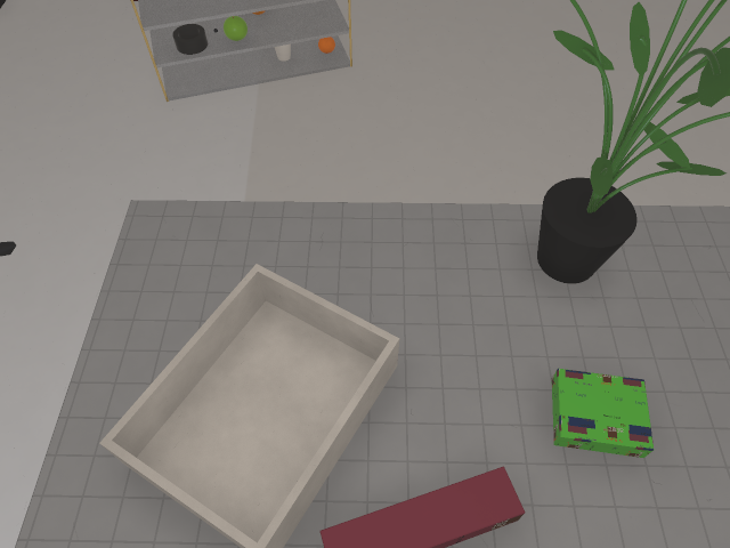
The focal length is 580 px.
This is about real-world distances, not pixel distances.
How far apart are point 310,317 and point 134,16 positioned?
2.30 m

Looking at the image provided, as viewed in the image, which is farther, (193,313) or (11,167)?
(11,167)

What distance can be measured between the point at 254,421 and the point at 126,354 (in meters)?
0.17

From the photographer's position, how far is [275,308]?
66.6 cm

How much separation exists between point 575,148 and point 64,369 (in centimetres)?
170.2

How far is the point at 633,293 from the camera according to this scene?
2.223ft

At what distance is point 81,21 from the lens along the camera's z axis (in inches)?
94.81

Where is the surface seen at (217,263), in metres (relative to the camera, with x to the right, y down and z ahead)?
(-0.181, -0.013, 0.707)

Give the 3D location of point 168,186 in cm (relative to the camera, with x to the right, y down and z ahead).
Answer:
(-63.8, -28.3, 186.9)

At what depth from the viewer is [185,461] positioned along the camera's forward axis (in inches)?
22.30

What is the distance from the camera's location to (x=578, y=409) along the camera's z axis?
0.57 m

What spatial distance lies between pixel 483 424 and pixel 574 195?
0.27 meters

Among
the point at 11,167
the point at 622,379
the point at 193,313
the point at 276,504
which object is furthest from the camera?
the point at 11,167

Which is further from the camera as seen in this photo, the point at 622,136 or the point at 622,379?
the point at 622,379

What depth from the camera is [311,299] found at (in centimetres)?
60.2

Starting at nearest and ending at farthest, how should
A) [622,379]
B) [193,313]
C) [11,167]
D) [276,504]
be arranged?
[276,504], [622,379], [193,313], [11,167]

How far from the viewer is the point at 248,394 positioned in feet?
1.99

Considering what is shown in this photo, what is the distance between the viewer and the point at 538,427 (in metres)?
0.59

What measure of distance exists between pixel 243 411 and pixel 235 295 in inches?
4.75

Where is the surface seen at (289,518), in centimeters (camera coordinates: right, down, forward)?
(-6.5, 21.1, 49.7)

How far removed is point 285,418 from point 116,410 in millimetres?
177

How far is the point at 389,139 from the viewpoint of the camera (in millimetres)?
1987

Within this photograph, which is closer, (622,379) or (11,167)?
(622,379)
